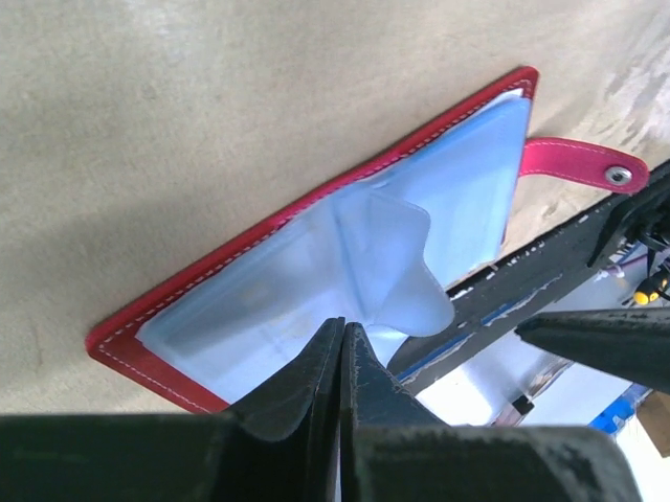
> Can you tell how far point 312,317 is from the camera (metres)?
0.163 m
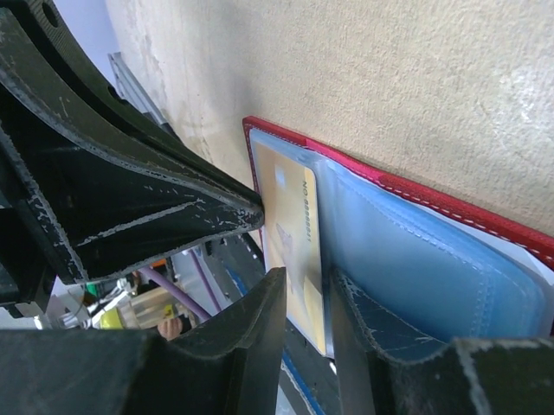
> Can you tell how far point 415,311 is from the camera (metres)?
0.104 m
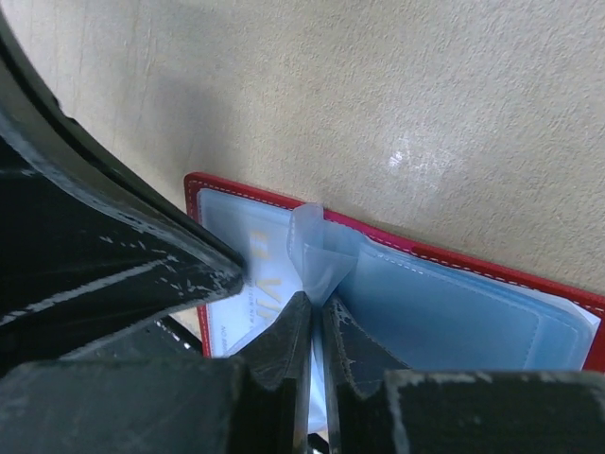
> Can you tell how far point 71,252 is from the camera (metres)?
0.116 m
